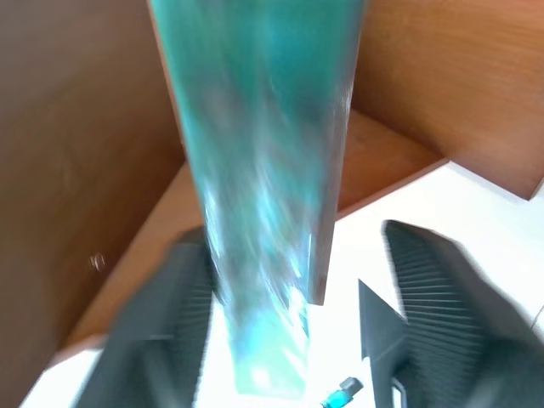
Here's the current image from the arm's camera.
point (246,313) camera range - 0.091 meters
point (274,298) camera range - 0.088 meters
depth of point (296,224) - 0.074 meters
